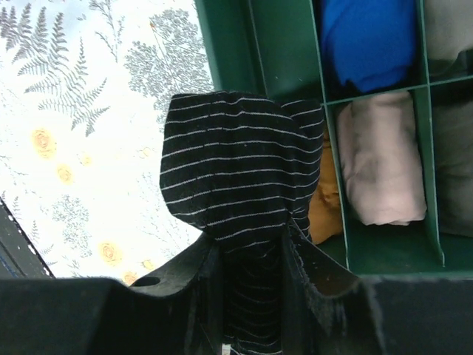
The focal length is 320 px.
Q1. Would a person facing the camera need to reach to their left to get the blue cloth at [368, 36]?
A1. yes

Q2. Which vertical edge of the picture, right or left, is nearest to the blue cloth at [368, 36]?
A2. right

